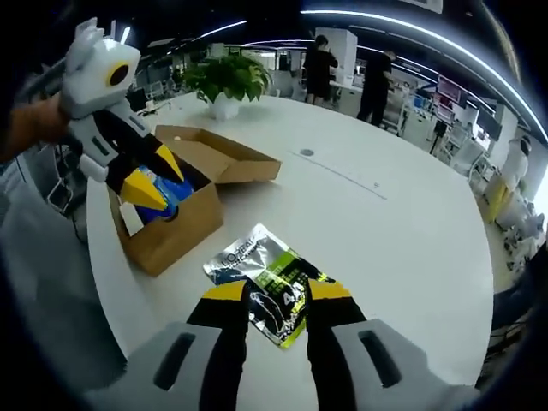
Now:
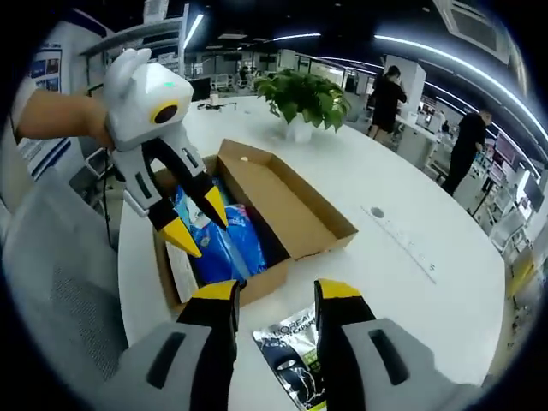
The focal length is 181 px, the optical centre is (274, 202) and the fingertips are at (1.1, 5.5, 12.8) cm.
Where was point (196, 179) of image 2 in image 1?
[145, 140]
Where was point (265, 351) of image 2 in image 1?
[219, 283]
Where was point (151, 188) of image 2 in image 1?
[108, 147]
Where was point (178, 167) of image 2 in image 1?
[127, 131]
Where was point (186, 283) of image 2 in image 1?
[134, 226]
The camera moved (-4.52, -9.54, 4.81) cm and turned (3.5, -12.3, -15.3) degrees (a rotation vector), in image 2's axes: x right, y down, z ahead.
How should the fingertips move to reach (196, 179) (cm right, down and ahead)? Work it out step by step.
In image 1: (145, 140)
Lens distortion: too large to triangulate
Depth ≈ 17.8 cm
Right of the camera ≈ -8.3 cm
Down from the camera ≈ -2.5 cm
From the fingertips = (right, down, depth) - fingertips = (-8.3, -2.5, 17.8) - (1.1, 5.5, 12.8) = (-9.4, -8.0, 5.0) cm
Between the fingers? no
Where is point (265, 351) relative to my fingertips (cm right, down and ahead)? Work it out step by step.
In image 1: (219, 283)
Lens distortion: too large to triangulate
Depth ≈ 18.2 cm
Right of the camera ≈ -1.2 cm
Down from the camera ≈ 20.1 cm
From the fingertips = (right, down, depth) - fingertips = (-1.2, 20.1, 18.2) - (1.1, 5.5, 12.8) = (-2.3, 14.6, 5.4) cm
Between the fingers? no
